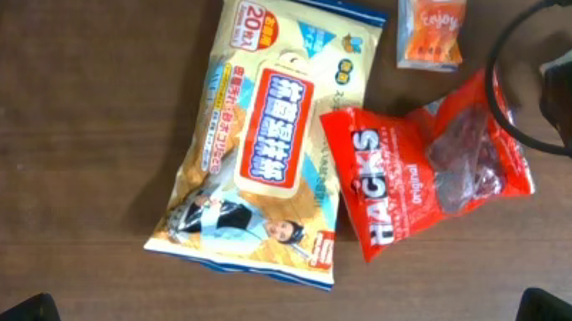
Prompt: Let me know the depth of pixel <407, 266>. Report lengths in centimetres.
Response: 37.0cm

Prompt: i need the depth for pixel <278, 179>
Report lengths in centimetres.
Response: 33.3cm

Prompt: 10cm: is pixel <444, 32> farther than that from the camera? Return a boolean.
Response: true

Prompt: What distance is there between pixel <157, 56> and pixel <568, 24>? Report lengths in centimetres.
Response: 36.9cm

